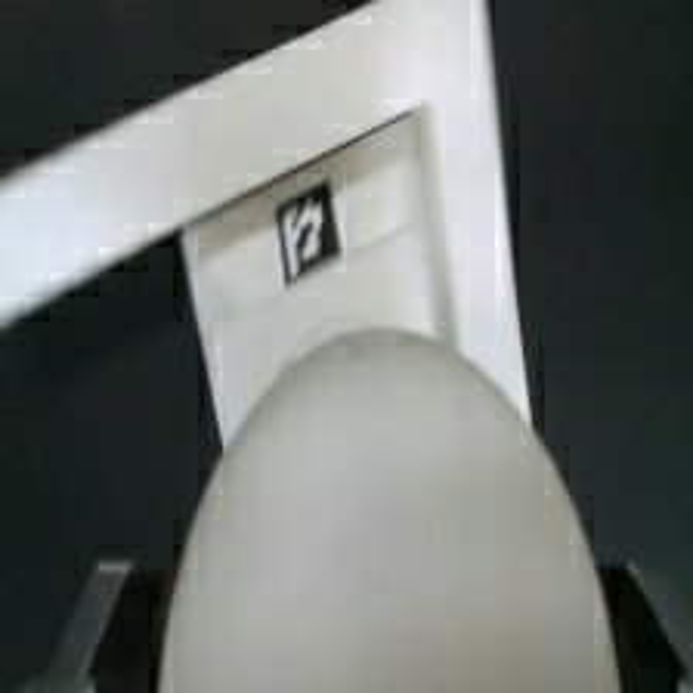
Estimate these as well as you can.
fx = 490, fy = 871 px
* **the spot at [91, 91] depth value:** 17.2 cm.
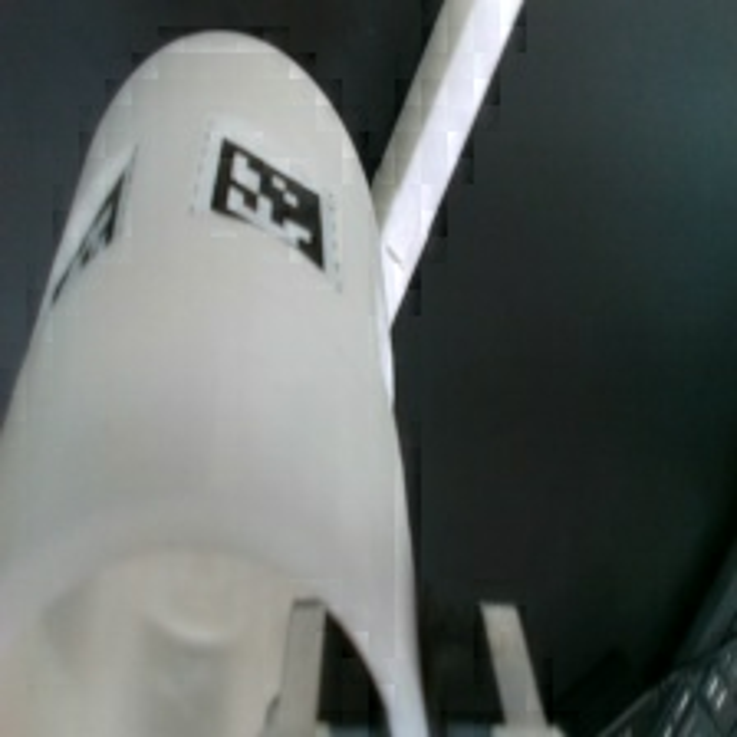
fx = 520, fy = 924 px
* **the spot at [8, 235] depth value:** 21.9 cm.
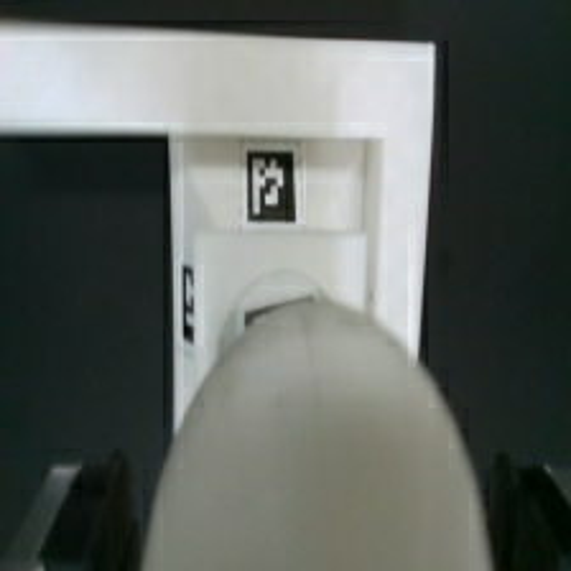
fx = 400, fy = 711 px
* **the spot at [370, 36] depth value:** 18.2 cm.
